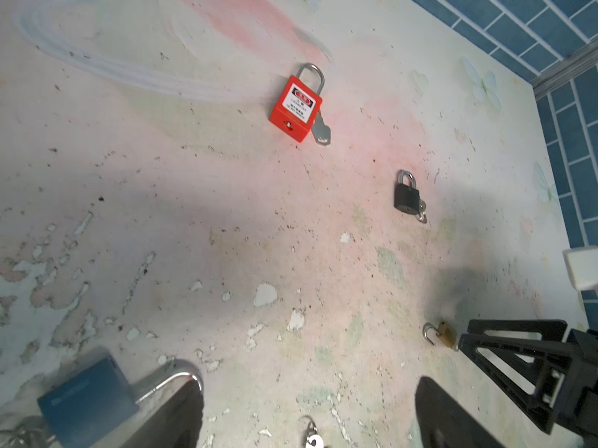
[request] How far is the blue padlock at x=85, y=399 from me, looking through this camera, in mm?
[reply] 140 mm
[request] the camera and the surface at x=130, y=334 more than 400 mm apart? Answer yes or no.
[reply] no
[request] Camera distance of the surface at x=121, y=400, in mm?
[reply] 146 mm
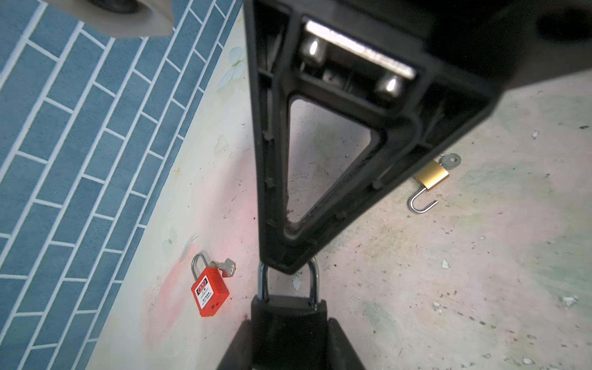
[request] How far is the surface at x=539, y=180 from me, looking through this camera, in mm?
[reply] 164 mm
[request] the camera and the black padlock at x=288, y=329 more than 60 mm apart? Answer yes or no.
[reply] yes
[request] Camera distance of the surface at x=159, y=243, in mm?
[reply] 408 mm
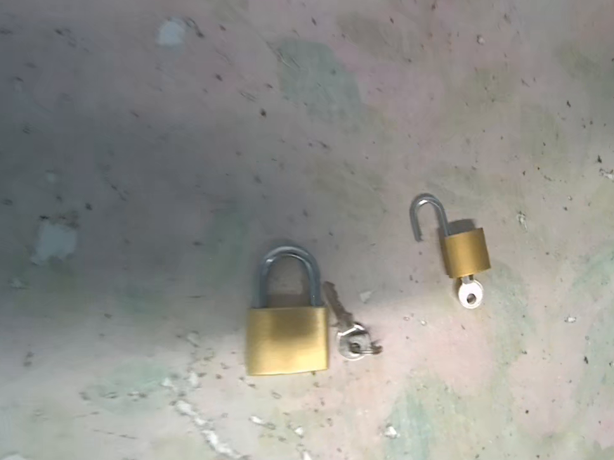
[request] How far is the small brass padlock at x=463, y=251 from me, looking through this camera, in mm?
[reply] 195 mm
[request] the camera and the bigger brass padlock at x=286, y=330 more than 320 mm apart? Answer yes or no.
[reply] no
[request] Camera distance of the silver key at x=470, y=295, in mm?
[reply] 203 mm
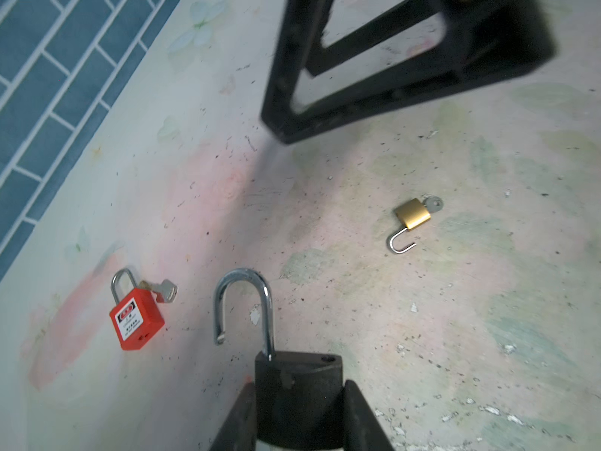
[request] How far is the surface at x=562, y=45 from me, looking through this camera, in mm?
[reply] 237 mm
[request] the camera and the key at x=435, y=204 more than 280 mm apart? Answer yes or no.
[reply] no
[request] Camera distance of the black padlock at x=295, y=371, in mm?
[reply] 83 mm
